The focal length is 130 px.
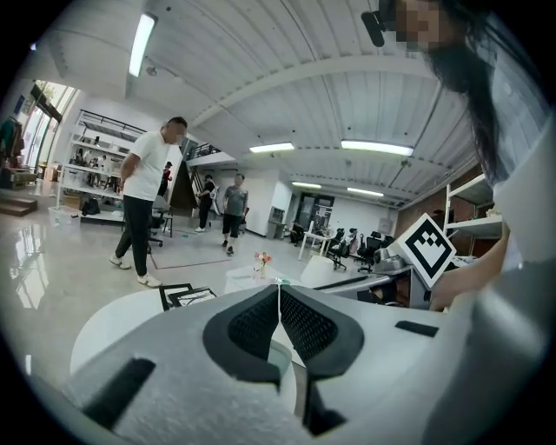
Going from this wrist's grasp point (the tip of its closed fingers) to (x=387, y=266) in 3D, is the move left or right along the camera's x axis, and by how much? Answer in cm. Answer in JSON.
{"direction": "right", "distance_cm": 13.5}

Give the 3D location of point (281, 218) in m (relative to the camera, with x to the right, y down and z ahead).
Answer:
(0.146, -0.155, 5.348)

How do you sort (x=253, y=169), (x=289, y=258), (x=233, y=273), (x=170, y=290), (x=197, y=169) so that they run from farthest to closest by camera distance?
1. (x=197, y=169)
2. (x=253, y=169)
3. (x=289, y=258)
4. (x=233, y=273)
5. (x=170, y=290)

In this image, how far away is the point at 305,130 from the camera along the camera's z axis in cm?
245.5

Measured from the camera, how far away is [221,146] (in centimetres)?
379.3

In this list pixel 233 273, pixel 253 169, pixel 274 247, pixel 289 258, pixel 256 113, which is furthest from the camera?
pixel 253 169

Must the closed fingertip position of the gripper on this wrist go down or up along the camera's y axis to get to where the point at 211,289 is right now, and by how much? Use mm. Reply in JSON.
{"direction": "down", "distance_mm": 186}

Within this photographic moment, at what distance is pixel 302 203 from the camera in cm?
532.3

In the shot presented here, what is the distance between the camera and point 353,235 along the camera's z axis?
3262 millimetres

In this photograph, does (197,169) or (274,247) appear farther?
(197,169)

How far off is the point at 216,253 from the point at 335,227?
4450mm

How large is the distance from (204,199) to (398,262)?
13.136ft

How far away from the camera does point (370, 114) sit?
4.786 ft

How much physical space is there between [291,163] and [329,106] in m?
2.787

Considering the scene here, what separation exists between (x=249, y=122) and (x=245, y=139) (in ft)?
2.870

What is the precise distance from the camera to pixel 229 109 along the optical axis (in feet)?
7.108

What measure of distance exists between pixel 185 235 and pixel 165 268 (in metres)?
1.607

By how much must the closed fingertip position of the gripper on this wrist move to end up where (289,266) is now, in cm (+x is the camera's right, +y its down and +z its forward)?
(24.0, 91.0, 266.7)

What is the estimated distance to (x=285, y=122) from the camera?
2352 millimetres

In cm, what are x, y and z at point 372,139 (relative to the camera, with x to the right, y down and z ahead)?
(183.2, -162.1, 198.8)

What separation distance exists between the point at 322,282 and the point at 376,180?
4.404 meters

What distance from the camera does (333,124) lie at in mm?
2030

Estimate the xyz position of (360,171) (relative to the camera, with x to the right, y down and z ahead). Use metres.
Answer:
(2.494, -1.535, 3.446)

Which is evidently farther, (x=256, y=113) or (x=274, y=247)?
(x=274, y=247)

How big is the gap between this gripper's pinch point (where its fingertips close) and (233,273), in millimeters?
1051

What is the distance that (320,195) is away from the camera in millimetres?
5166

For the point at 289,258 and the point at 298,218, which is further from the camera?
the point at 298,218
